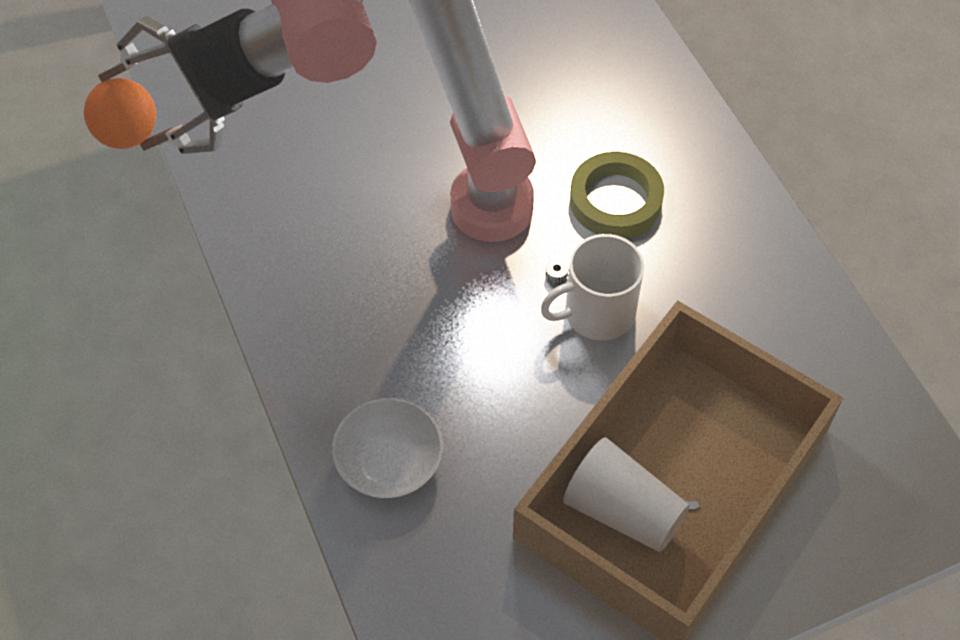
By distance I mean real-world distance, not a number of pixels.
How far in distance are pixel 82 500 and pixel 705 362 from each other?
1126 mm

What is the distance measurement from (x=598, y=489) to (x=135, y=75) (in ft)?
2.703

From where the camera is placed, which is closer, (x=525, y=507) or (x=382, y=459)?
(x=525, y=507)

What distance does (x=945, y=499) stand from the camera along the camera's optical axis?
4.622 ft

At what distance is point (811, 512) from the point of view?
1.401 meters

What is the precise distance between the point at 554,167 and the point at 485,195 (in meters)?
0.139

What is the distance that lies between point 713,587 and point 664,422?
225mm

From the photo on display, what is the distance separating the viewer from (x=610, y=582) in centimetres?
130.4

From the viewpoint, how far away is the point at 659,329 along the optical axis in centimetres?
143.0

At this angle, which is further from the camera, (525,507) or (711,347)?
(711,347)

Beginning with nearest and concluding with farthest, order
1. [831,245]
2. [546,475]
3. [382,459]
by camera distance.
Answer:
[546,475] → [382,459] → [831,245]

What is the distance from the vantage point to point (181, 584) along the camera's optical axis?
6.814 feet

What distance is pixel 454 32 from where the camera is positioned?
1.294 metres

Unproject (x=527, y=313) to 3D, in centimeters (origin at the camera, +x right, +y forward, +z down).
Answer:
(5.4, 153.0, -0.7)

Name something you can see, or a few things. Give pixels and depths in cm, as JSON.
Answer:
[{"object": "gear", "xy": [556, 271], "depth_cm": 155.8}, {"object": "mug", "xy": [604, 275], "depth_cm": 153.8}]

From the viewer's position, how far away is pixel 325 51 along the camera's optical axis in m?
1.144

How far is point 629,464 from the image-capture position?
135.0cm

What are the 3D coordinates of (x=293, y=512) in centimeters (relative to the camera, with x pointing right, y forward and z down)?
(-29.4, 213.9, 30.4)
